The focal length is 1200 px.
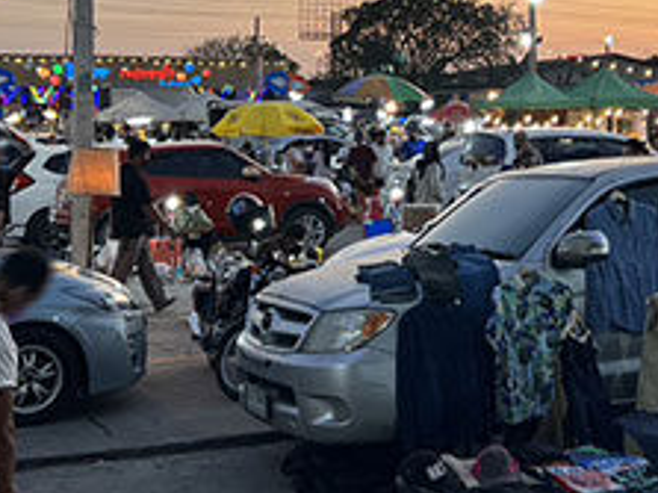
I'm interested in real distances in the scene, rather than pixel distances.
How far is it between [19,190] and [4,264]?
45.8ft

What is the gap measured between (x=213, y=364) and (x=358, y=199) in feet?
39.3

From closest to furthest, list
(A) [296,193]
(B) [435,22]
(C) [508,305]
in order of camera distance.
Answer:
(C) [508,305]
(A) [296,193]
(B) [435,22]

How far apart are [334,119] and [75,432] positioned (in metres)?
32.6

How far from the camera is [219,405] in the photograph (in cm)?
940

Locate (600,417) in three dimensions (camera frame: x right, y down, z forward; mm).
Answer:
(1582, 993, 6942)

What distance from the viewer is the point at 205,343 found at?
9998 mm

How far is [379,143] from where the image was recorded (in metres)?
24.8

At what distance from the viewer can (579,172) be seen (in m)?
8.00

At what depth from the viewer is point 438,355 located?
677 cm

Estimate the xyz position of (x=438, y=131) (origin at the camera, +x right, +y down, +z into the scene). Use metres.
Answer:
(3.18, -3.35, 34.50)

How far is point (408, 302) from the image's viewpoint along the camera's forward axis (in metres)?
7.12

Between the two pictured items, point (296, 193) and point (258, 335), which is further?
point (296, 193)

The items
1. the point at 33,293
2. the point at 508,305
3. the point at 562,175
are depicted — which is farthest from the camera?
the point at 562,175

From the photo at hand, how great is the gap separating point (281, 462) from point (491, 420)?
170 cm

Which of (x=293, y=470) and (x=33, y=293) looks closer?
(x=33, y=293)

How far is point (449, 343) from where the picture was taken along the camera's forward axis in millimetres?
6801

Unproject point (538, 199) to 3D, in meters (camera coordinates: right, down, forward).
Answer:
(1.41, -0.32, 7.97)

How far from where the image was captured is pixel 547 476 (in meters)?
5.69

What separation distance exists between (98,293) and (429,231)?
2.48 m

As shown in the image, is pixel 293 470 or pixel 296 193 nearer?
pixel 293 470

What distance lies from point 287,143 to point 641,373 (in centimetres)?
2226

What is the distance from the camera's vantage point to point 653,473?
6.33m
